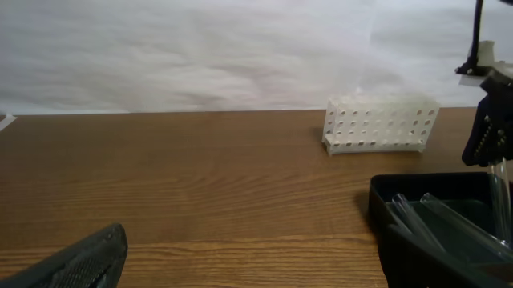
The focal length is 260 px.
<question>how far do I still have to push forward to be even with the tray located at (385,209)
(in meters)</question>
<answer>0.174 m.</answer>
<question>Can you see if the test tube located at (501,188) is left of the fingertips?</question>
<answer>No.</answer>
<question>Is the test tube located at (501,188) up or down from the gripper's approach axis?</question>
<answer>Down.</answer>
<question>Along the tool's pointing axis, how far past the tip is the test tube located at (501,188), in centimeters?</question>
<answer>19.9 cm.</answer>
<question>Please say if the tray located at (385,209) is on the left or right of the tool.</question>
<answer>Right.</answer>
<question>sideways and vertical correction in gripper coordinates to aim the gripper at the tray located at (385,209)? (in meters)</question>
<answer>0.145 m to the right and 0.127 m down.</answer>
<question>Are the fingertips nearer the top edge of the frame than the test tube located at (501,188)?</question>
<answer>No.</answer>
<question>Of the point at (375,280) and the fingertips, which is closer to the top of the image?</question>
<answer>The fingertips.</answer>
